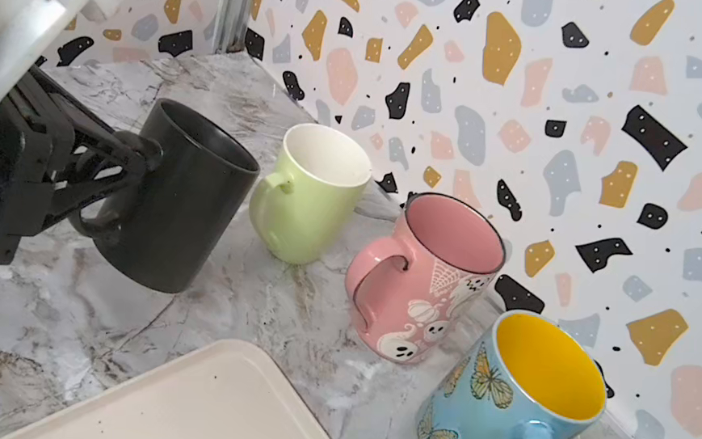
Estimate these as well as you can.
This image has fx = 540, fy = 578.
1. Give me the depth of pixel (344, 203).
[A] 36.8 inches
[B] 18.7 inches
B
2. Give me the depth of pixel (258, 118).
[A] 14.4 inches
[B] 27.1 inches
B
3. Give me the depth of pixel (665, 164).
[A] 20.5 inches
[B] 12.9 inches
A
4. Give me the depth of pixel (298, 136).
[A] 13.7 inches
[B] 28.2 inches
[C] 19.7 inches
C
5. Give me the depth of pixel (34, 338).
[A] 25.5 inches
[B] 14.0 inches
B
6. Give me the depth of pixel (412, 148).
[A] 15.8 inches
[B] 26.7 inches
B
7. Measure the straight-line distance from pixel (282, 397) to pixel (258, 118).
[A] 23.9 inches
[B] 9.4 inches
[C] 15.0 inches
[D] 5.9 inches
C
